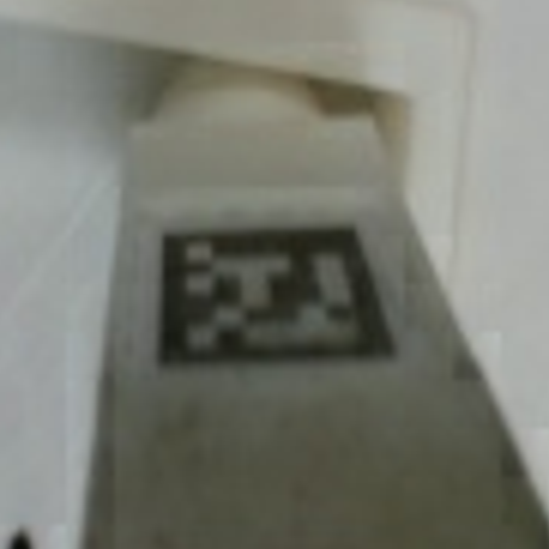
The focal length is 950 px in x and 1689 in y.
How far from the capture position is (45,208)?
0.485ft

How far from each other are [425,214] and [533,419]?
0.023 m

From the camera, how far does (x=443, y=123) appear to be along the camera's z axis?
125mm

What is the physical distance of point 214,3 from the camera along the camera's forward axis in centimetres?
11.9

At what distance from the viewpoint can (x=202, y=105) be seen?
0.127 metres

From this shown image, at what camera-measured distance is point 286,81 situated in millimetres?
125

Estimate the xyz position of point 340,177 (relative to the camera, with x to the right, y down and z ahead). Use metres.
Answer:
(0.007, -0.006, 0.098)

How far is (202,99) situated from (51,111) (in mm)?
31

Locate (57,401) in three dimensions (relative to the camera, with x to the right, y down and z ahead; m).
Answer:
(-0.035, 0.012, 0.154)

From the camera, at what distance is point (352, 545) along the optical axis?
67mm

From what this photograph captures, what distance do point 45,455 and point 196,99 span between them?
0.049 metres

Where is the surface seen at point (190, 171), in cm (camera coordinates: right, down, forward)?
(-0.9, -0.6, 10.0)

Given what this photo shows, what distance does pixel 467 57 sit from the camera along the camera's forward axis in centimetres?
12.4

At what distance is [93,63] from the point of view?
0.144 m

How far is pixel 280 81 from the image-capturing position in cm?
12.5
